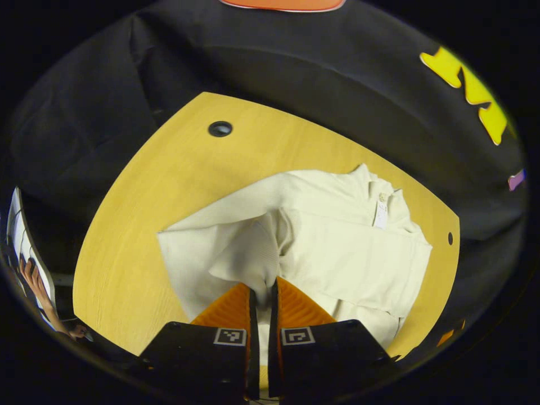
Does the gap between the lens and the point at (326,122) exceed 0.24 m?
yep

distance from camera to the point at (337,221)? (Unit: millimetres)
301 mm

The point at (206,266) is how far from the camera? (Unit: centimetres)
23.1 cm

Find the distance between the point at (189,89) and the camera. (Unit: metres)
0.426 m

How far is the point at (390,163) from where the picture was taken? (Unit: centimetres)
42.4 cm

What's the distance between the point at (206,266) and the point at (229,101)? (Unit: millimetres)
453 mm

